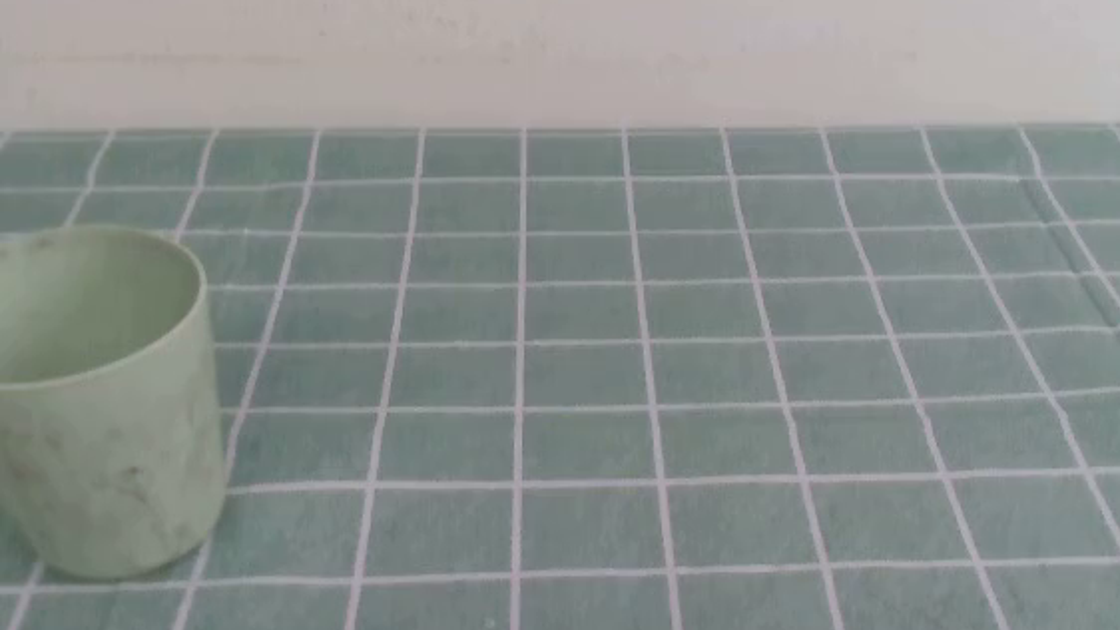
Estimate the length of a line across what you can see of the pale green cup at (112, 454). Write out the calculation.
True size ≈ 10.5 cm
Edge pixels: (112, 228), (112, 579)
Apparent size = 579 − 228 = 351 px
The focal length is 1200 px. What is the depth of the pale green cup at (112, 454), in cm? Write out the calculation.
Depth = focal length × true size ÷ apparent size = 1200 × 10.5 ÷ 351 = 35.9 cm
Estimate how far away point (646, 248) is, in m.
0.523
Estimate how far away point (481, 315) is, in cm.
48.0
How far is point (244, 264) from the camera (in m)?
0.502
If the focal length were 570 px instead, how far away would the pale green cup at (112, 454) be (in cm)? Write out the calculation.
Depth = focal length × true size ÷ apparent size = 570 × 10.5 ÷ 351 = 17.1 cm
